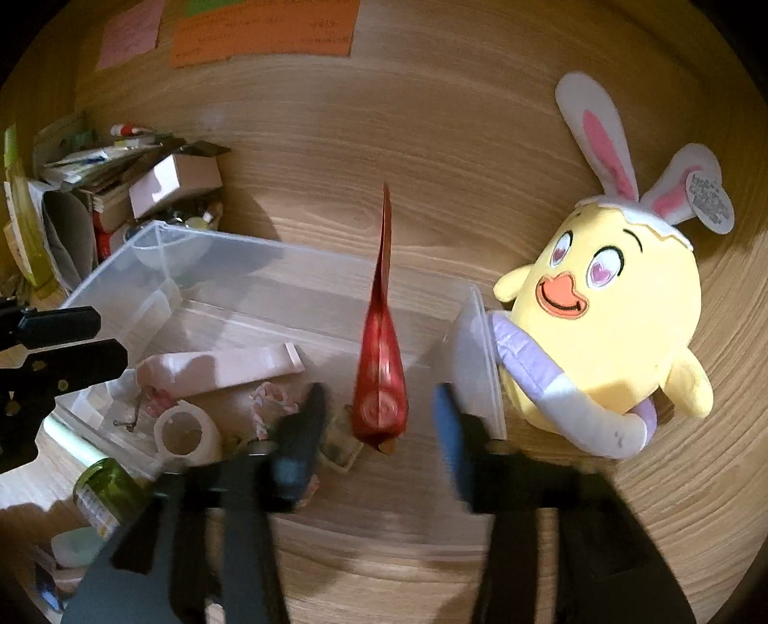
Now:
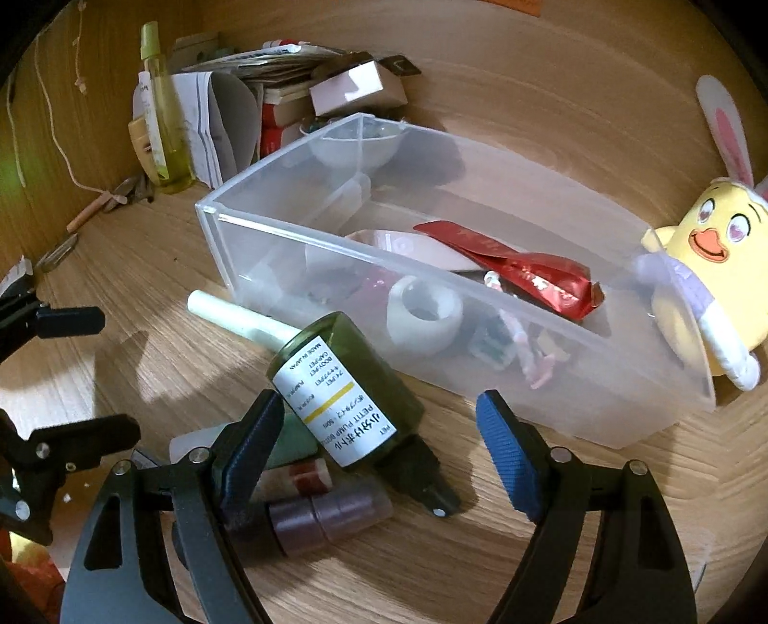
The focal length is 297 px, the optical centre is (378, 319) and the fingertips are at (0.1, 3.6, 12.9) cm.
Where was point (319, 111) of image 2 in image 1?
[137, 213]
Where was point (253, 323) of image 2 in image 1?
[78, 449]
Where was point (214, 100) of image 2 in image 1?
[49, 219]
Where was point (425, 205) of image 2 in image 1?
[231, 300]
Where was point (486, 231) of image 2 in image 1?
[288, 320]
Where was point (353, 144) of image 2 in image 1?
[156, 251]
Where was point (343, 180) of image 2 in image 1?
[156, 286]
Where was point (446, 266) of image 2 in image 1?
[222, 384]
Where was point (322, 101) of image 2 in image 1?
[137, 203]
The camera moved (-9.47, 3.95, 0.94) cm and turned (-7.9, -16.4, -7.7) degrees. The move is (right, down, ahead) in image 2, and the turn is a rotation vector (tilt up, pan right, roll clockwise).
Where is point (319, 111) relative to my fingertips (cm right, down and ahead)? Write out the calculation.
Match in image 1: (137, 213)
Lens distortion: too large to triangulate
Depth ≈ 22.6 cm
Right of the camera ≈ -5.6 cm
Down from the camera ≈ -19.7 cm
From the fingertips = (right, down, depth) − fingertips = (-5.6, -19.7, 22.6) − (0.1, 3.6, 12.9) = (-5.7, -23.3, 9.7) cm
Would closing now pinch that exact spot? no
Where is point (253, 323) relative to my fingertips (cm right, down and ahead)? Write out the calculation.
Match in image 1: (78, 449)
Lens distortion: too large to triangulate
Depth ≈ 14.9 cm
Right of the camera ≈ -6.7 cm
Down from the camera ≈ 0.3 cm
From the fingertips = (right, down, depth) − fingertips = (-6.7, 0.3, 14.9) − (0.1, 3.6, 12.9) = (-6.8, -3.3, 2.0) cm
Would closing now pinch that exact spot? no
